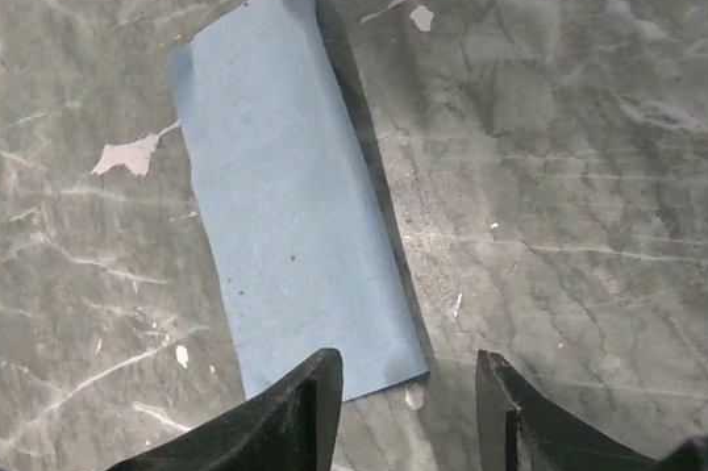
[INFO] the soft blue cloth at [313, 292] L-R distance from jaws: Left by 31 millimetres
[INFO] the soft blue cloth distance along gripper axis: 35 millimetres
